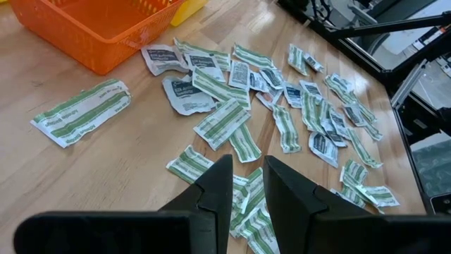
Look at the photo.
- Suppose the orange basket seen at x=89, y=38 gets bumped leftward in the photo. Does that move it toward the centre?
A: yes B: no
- B
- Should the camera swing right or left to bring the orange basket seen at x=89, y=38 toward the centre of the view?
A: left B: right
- A
